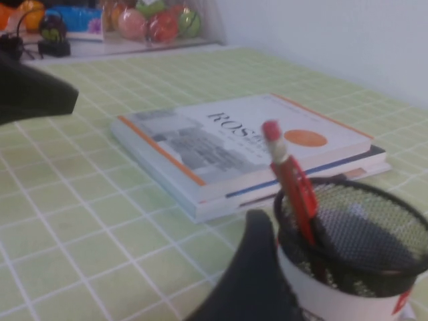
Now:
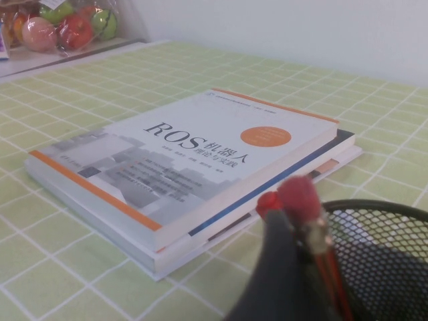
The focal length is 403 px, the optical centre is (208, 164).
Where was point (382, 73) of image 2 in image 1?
out of view
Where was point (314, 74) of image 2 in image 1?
[369, 97]
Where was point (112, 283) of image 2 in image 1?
[162, 218]
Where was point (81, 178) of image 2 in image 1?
[153, 142]
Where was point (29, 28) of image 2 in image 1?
[125, 18]
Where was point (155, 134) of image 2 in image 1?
[214, 120]
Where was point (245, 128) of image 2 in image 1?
[289, 129]
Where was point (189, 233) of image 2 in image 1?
[226, 195]
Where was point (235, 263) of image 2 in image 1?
hidden
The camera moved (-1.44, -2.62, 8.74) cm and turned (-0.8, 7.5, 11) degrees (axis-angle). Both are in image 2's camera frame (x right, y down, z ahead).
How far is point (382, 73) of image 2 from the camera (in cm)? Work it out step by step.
In image 1: out of view, so can't triangulate
Depth ≈ 68.7 cm
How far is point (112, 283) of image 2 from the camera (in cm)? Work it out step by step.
In image 1: (162, 218)
Lens distortion: small
With the camera's turn undone = (162, 218) rotated by (0.8, -7.5, -11) degrees = (119, 226)
Disparity in y = 226 - 283 = -57 px
Pixels from centre = 226 - 164 = 62 px
Depth = (focal length * move down - pixels from centre * move ahead) / disparity = (403 * (-2.62) - 62 * 8.74) / (-57) = (-1055.86 - 541.88) / (-57) = -1597.74 / (-57) = 28.0 cm
